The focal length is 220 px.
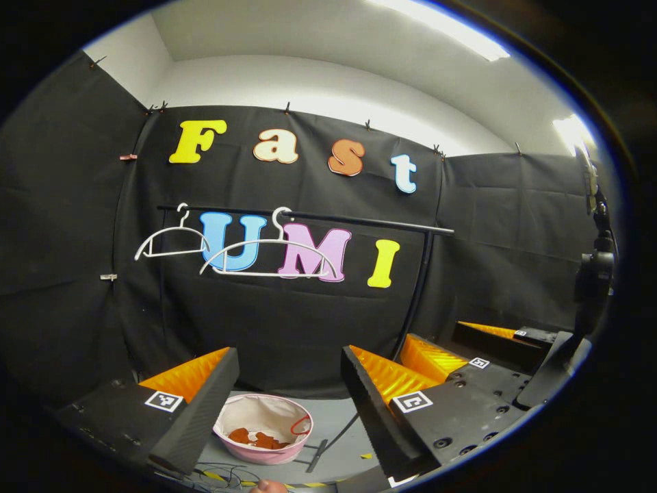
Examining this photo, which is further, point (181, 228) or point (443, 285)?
point (443, 285)

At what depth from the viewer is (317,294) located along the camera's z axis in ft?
3.678

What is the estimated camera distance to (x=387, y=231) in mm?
1186

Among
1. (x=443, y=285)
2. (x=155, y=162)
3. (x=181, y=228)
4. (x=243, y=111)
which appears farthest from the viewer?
(x=443, y=285)

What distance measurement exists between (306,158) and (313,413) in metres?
1.722

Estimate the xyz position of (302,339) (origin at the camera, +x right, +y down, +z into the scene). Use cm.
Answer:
(-12.7, 59.1, 112.3)

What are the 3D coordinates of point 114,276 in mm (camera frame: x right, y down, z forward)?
(-1125, 182, 736)

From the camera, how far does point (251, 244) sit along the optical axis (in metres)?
1.027

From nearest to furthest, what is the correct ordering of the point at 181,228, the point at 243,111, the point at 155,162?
the point at 181,228 < the point at 155,162 < the point at 243,111

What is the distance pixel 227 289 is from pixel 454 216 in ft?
4.423

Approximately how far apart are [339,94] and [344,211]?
92.8 centimetres

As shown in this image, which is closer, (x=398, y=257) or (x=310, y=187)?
(x=310, y=187)

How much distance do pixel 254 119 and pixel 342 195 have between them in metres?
0.705

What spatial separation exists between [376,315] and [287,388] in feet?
2.610

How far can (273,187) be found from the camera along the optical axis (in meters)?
1.047

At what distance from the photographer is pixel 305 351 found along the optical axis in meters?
1.134

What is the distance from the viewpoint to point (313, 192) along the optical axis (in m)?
1.093

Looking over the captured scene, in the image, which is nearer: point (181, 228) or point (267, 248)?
point (181, 228)

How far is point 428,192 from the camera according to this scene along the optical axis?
48.12 inches

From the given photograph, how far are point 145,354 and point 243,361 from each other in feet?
2.062

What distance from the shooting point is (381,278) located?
1204mm

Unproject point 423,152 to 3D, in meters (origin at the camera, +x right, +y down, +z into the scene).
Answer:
(0.640, -0.678, 1.204)

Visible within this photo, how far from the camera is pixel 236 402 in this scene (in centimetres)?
94.6
